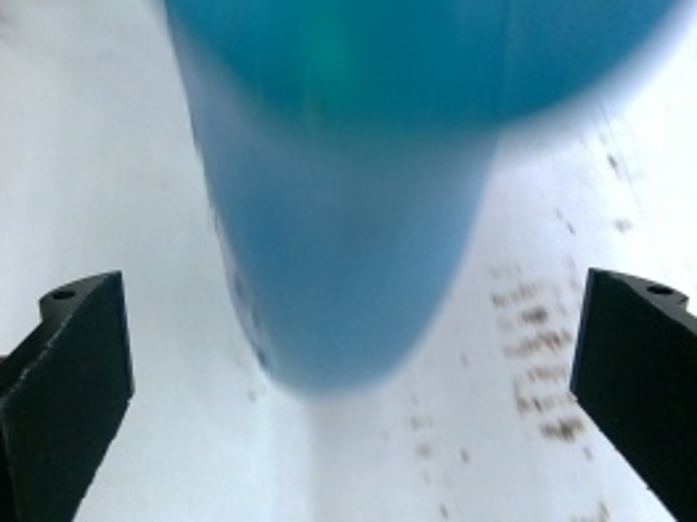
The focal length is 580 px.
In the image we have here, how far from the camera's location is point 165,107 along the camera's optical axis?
0.876ft

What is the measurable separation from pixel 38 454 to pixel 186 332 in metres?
0.17

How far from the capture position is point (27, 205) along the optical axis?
242mm

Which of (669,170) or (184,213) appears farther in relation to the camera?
(669,170)

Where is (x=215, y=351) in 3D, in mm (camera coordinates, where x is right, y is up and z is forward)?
(-53, -36, 226)

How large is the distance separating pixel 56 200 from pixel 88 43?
88mm

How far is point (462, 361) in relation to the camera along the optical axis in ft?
0.77

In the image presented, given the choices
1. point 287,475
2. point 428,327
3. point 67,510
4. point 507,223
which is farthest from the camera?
point 507,223

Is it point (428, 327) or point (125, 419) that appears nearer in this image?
point (125, 419)

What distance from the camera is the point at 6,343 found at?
0.22 metres

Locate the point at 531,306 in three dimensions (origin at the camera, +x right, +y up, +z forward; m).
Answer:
(0.074, -0.019, 0.246)

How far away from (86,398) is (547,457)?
190 millimetres

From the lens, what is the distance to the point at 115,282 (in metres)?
0.10

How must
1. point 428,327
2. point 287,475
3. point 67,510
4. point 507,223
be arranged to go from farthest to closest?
1. point 507,223
2. point 428,327
3. point 287,475
4. point 67,510

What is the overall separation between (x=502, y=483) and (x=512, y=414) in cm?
2.6

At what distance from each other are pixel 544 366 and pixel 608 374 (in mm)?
143

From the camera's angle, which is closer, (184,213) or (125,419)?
(125,419)

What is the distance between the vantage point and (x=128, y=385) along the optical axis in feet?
0.35

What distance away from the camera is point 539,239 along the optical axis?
0.845 feet

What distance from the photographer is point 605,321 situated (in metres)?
0.10

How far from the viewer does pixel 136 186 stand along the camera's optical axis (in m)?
0.25

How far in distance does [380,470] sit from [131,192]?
0.16 meters

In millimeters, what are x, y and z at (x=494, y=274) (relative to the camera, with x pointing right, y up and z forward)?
(60, -6, 250)
